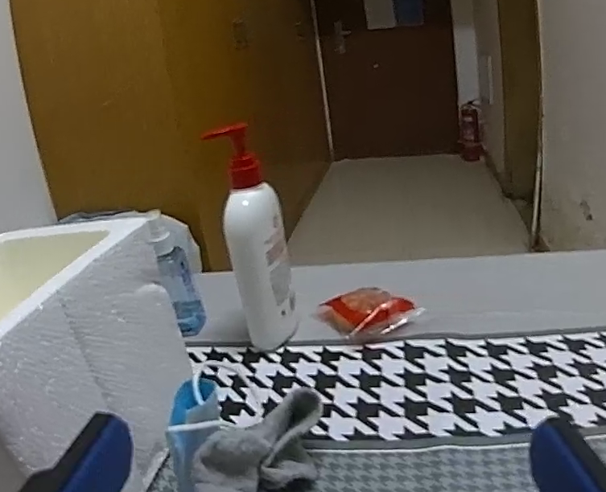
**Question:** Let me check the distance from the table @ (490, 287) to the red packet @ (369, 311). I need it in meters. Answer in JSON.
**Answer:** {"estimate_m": 0.142}

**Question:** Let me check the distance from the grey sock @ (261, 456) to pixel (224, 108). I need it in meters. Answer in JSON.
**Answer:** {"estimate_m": 1.726}

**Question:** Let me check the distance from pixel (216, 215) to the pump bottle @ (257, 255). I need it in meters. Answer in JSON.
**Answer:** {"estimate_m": 1.355}

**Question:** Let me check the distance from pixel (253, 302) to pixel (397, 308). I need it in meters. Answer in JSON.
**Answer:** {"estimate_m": 0.128}

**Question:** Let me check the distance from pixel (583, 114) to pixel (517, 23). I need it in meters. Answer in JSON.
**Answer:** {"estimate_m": 1.264}

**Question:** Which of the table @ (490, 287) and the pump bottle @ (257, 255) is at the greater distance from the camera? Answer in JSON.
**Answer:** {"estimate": "table"}

